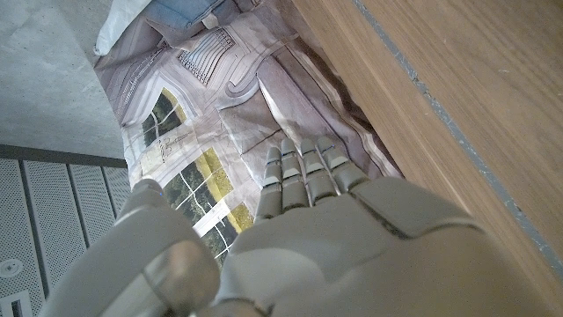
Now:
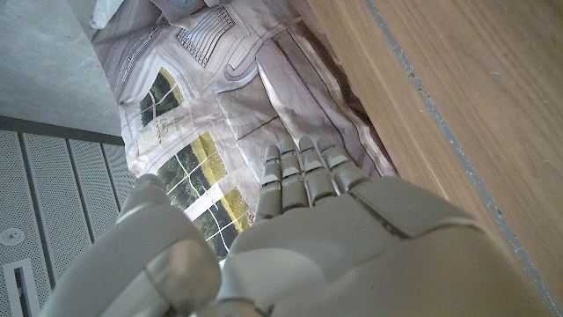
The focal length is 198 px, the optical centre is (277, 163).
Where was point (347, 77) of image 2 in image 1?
[346, 86]
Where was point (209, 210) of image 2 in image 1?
[216, 227]
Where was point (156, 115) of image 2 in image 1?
[159, 135]
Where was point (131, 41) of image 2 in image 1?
[133, 65]
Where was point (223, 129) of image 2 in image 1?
[226, 145]
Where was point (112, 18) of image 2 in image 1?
[114, 44]
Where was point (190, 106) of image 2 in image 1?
[193, 124]
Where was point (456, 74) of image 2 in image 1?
[462, 75]
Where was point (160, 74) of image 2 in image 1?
[162, 95]
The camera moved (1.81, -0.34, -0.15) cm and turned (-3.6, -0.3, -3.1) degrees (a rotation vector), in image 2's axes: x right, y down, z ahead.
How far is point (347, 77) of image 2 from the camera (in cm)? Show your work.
Same point in image 1: (346, 86)
Lens distortion: small, but non-square pixels can throw off triangulation
Estimated depth ≈ 56.6 cm
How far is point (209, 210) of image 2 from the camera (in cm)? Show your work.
Same point in image 1: (216, 227)
Lens distortion: small
Without the rotation = (216, 227) rotated by (3.6, 0.3, 3.1) degrees = (215, 210)
Shift in x = 215 - 209 = 6 px, too small to triangulate
Estimated depth ≈ 59.9 cm
